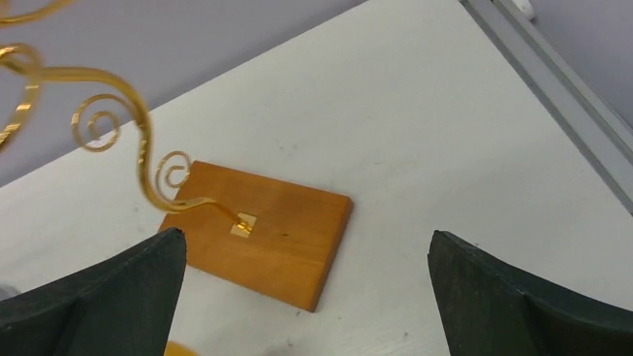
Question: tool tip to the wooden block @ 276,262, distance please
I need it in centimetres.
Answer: 28.4 cm

